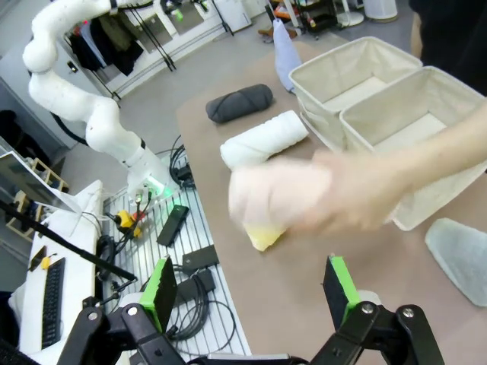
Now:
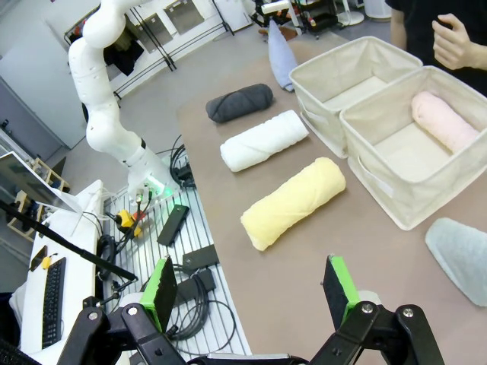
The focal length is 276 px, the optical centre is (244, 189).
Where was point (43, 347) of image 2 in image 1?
[43, 348]
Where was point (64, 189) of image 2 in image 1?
[63, 189]
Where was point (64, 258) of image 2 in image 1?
[63, 259]
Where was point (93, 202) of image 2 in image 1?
[93, 202]
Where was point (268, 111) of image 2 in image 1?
[268, 111]
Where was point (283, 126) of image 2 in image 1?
[283, 127]
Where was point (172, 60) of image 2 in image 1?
[172, 60]
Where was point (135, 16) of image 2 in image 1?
[134, 16]
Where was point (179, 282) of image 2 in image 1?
[178, 282]
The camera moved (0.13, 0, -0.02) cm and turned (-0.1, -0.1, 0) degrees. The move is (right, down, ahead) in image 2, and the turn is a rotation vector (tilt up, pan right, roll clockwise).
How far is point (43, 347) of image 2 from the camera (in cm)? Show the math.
Same point in image 1: (43, 348)
Lens distortion: too large to triangulate
Depth ≈ 71.9 cm
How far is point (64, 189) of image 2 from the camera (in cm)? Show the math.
Same point in image 1: (63, 189)
Lens distortion: too large to triangulate
Depth ≈ 321.9 cm
